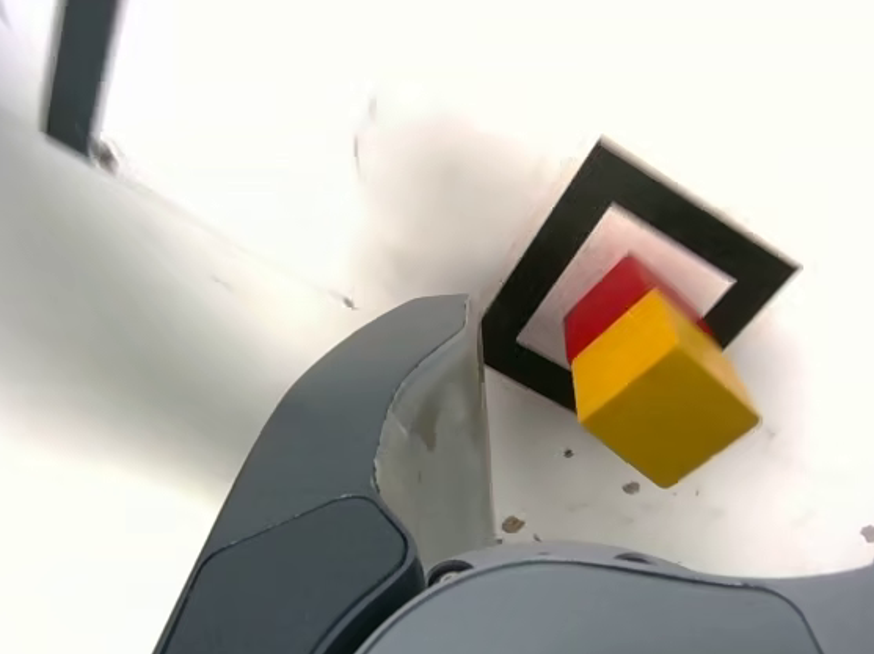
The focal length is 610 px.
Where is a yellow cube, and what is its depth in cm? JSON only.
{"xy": [659, 396], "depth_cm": 18.1}
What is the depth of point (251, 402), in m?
0.297
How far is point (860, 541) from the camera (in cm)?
31.2
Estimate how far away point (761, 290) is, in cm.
25.0
